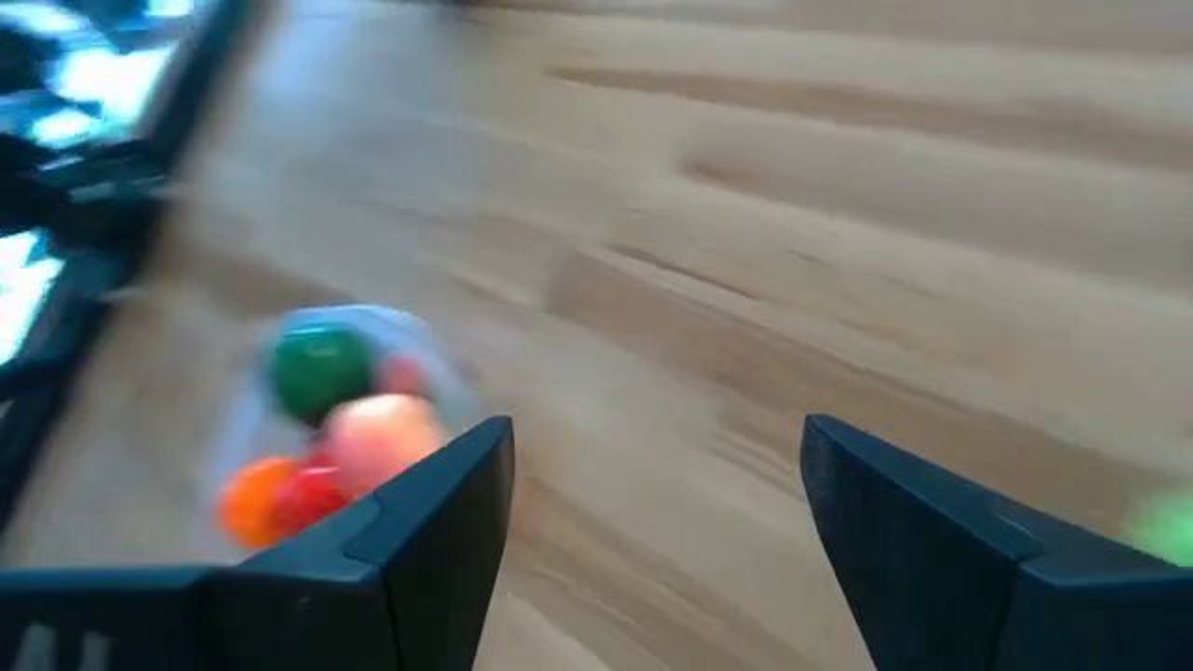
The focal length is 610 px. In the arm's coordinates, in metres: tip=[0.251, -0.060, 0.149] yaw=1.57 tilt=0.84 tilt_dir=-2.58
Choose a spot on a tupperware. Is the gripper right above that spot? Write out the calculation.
Tupperware: at (405, 332)
Spot straight below the gripper: (844, 499)
Gap right in the image ≈ -0.218 m
Gap up in the image ≈ 0.094 m
Image right, in the arm's axes = (cos(yaw), sin(yaw)) = (cos(1.57), sin(1.57)) = (0.001, 1.000)
Image up, in the arm's axes = (-sin(yaw), cos(yaw)) = (-1.000, 0.001)
Move = gap right · image right + gap up · image up = -0.218 · (0.001, 1.000) + 0.094 · (-1.000, 0.001) = (-0.094, -0.218) m
New position = tip + move = (0.251, -0.060) + (-0.094, -0.218) = (0.157, -0.278) m
Length of the move = √((-0.094)² + (-0.218)²) = 0.237 m
Lined up (within 0.02 m)? 0.237 ≥ 0.02, so no
